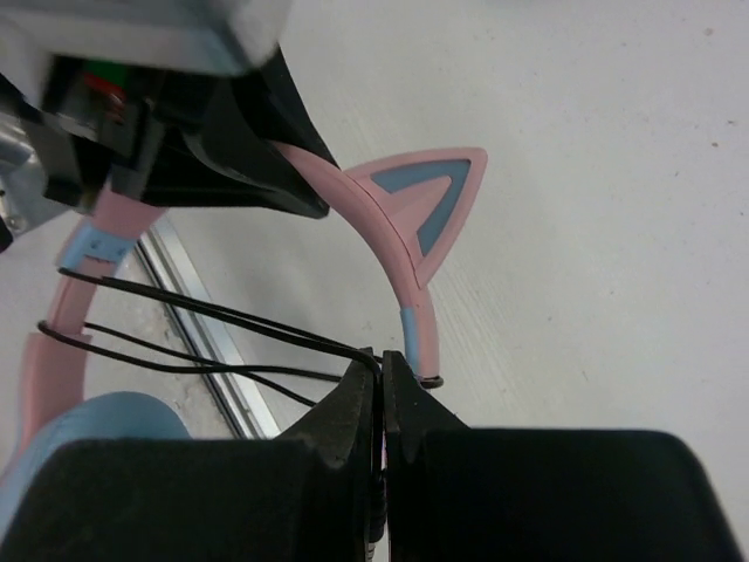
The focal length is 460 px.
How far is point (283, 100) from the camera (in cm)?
16.4
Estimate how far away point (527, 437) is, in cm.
3.5
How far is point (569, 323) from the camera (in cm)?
43.0
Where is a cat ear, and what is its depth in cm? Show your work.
Position in the image: (425, 190)
Endpoints: (392, 224), (486, 163)
Apparent size = sqrt((486 - 392)**2 + (224 - 163)**2) = 112 px
Real size ~ 4.0 cm
Depth = focal length * real size / apparent size = 460 * 4.0 / 112 = 16.4 cm
